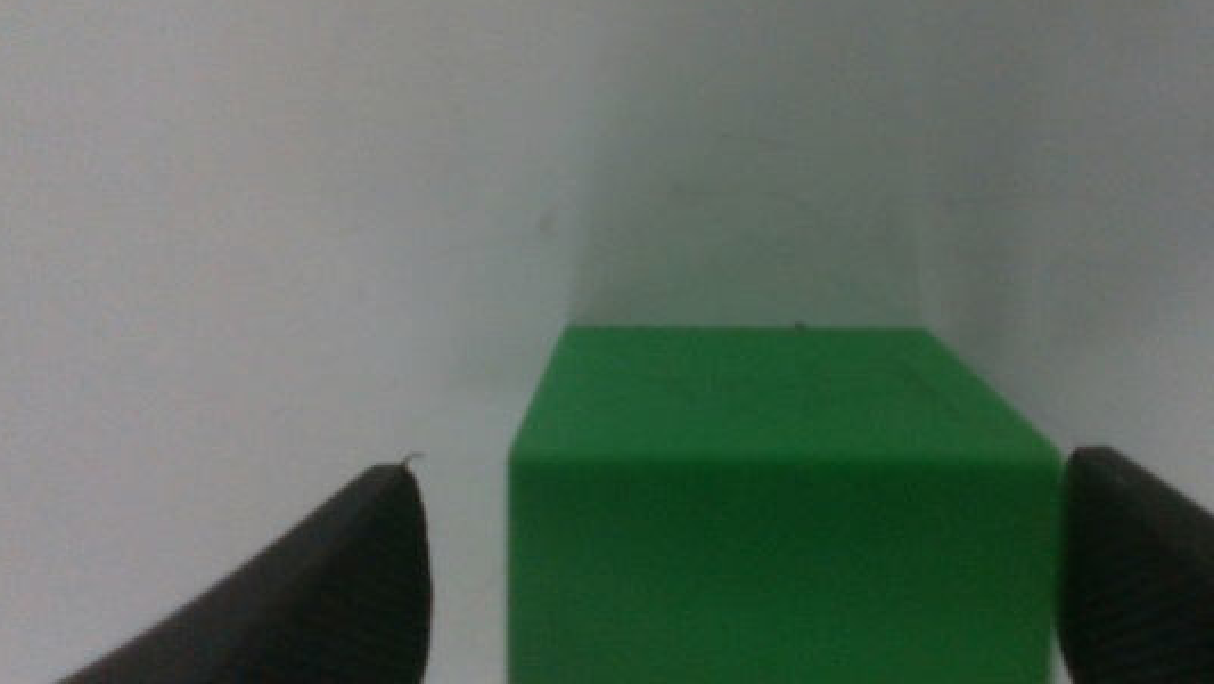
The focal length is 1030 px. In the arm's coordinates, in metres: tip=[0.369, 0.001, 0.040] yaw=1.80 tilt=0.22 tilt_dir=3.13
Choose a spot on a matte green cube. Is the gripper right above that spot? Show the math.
Matte green cube: pixel (777, 502)
Spot straight below the gripper: (747, 526)
Gap right in the image ≈ 0.002 m
Gap up in the image ≈ 0.011 m
Image right, in the arm's axes = (cos(yaw), sin(yaw)) = (cos(1.80), sin(1.80)) = (-0.227, 0.974)
Image up, in the arm's axes = (-sin(yaw), cos(yaw)) = (-0.974, -0.227)
Move = gap right × image right + gap up × image up = 0.002 × (-0.227, 0.974) + 0.011 × (-0.974, -0.227) = (-0.011, -0.001) m
Goal = tip + move = (0.369, 0.001) + (-0.011, -0.001) = (0.358, 0.000) m
Length of the move = √((-0.011)² + (-0.001)²) = 0.011 m
Lined up (within 0.02 m)? 0.011 < 0.02, so yes
